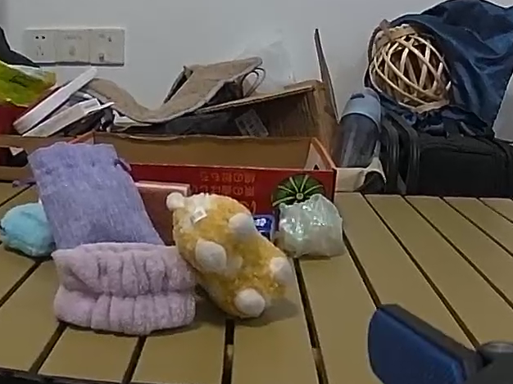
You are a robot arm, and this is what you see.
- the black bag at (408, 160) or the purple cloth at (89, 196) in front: purple cloth
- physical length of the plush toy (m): 0.102
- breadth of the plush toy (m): 0.051
